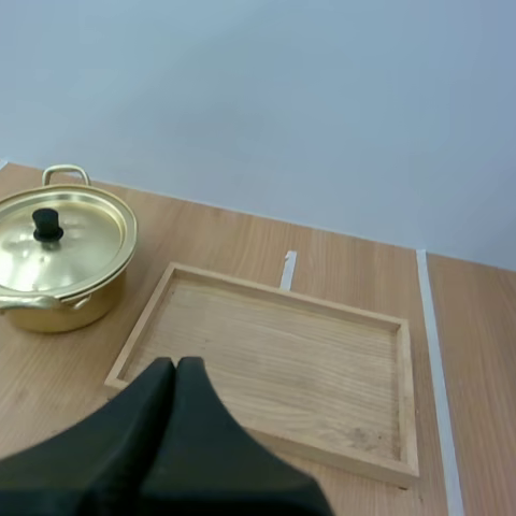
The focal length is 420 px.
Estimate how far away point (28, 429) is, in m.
0.342
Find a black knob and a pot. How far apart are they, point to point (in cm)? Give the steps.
Black knob: pixel (48, 231), depth ≈ 39.3 cm
Pot: pixel (46, 255), depth ≈ 38.5 cm
Difference in the image plane ≈ 2.3 cm
Depth difference = 39.3 - 38.5 = 0.8 cm
Straight-line distance = √(difference in the image plane² + depth difference²) = √(2.3² + 0.8²) = 2.4 cm
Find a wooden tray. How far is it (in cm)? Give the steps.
Pixel: (312, 373)
Edge pixels: (135, 326), (413, 406)
Span in the image = √((413 - 135)² + (406 - 326)²) = 289 px
True span ≈ 25.9 cm
Depth = focal length · true span / span in the image = 420 · 25.9 / 289 = 37.6 cm
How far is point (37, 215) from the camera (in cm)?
38.6
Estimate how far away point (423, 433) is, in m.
0.364
